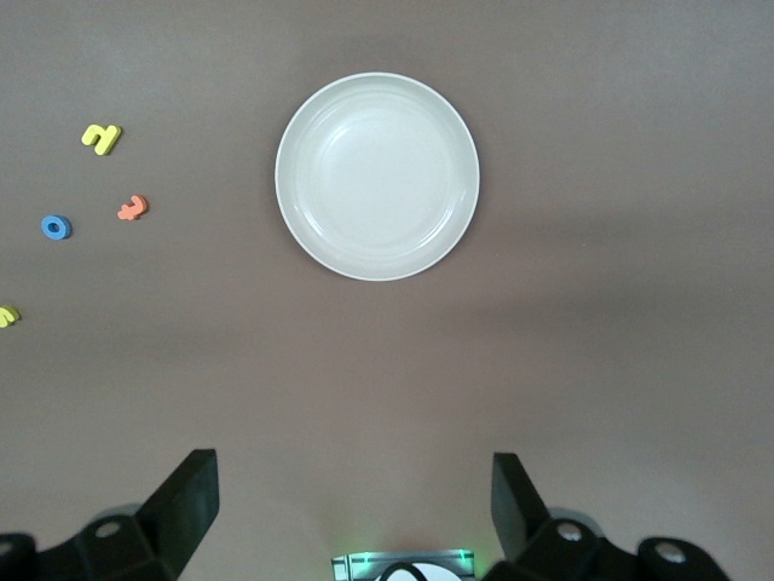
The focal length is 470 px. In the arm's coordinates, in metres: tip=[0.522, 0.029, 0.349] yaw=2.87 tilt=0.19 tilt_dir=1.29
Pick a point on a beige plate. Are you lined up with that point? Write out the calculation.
Beige plate: pixel (376, 176)
Going straight down, the gripper lands at: (376, 250)
Offset right in the picture ≈ 0.002 m
Offset up in the picture ≈ 0.075 m
Picture right, in the arm's axes = (cos(yaw), sin(yaw)) = (cos(2.87), sin(2.87)) = (-0.963, 0.268)
Picture up, in the arm's axes = (-sin(yaw), cos(yaw)) = (-0.268, -0.963)
Move = offset right * picture right + offset up * picture up = 0.002 * (-0.963, 0.268) + 0.075 * (-0.268, -0.963) = (-0.022, -0.072) m
New position = tip + move = (0.522, 0.029) + (-0.022, -0.072) = (0.500, -0.043) m
Distance to move = sqrt((-0.022)^2 + (-0.072)^2) = 0.075 m
Lined up (within 0.02 m)? 0.075 >= 0.02, so no
